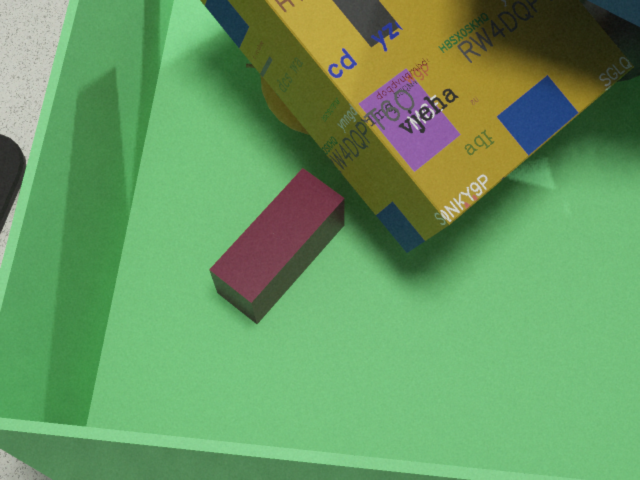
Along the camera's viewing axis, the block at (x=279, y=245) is 572 millimeters out.
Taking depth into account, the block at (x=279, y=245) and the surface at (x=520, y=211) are 163 millimeters apart.
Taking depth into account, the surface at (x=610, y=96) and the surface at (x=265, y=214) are 256 millimeters apart.
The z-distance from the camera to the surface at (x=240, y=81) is 665 millimeters.
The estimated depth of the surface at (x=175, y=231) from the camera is 621 millimeters.
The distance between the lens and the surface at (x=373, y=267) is 608 millimeters.
